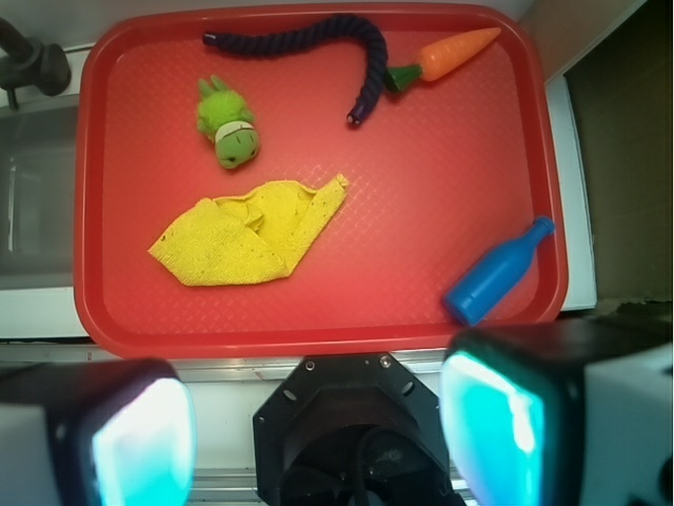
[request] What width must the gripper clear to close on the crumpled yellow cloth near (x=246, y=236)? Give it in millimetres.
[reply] 77 mm
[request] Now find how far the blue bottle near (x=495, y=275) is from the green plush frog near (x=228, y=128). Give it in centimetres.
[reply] 25.2 cm
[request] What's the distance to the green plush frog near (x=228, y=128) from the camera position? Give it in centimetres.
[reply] 28.6 cm
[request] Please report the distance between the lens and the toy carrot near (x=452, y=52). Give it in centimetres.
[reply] 30.6 cm
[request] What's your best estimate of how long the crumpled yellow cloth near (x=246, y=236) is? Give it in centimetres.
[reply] 15.9 cm
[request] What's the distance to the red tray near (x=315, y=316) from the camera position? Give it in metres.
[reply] 0.304 m
